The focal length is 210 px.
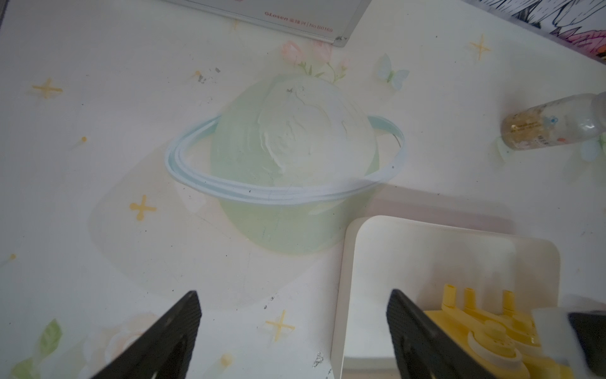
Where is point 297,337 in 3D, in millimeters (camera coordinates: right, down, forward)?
(1, 159, 234)

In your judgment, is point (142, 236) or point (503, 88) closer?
point (142, 236)

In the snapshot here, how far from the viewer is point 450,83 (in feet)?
0.938

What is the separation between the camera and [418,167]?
27.1 centimetres

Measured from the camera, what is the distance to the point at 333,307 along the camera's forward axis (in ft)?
0.797

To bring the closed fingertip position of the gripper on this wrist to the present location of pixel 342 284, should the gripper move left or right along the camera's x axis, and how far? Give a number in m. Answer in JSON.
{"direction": "right", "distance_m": 0.052}

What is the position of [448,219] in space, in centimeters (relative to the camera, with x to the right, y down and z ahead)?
(19.8, 4.4, 27.6)

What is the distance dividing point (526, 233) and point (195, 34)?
1.608 feet

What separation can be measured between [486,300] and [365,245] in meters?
0.189

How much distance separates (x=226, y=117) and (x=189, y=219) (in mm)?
108

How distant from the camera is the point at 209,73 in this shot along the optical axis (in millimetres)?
229

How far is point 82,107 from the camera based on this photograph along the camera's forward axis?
0.680 feet

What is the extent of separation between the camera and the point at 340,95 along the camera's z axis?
25.5 cm

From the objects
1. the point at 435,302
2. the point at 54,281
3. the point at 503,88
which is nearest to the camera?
the point at 54,281

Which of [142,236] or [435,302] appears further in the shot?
[435,302]

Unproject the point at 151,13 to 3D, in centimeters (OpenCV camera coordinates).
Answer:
(-15.1, -16.6, 22.1)

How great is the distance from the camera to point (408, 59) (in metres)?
0.276

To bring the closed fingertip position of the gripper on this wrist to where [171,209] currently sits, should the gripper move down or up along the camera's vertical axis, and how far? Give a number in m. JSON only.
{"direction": "up", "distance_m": 0.026}

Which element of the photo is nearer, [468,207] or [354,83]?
[354,83]

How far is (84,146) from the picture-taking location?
8.12 inches

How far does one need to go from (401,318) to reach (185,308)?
86mm

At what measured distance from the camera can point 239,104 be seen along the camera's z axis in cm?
23.3

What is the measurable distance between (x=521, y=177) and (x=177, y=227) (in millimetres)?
453

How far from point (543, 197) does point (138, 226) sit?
524mm

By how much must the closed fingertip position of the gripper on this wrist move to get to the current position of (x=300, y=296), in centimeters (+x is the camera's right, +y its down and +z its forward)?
(0.5, 6.7, 14.1)

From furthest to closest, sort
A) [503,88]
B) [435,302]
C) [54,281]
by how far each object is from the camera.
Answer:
[503,88] > [435,302] > [54,281]

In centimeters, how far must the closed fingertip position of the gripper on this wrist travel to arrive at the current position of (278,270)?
14.5
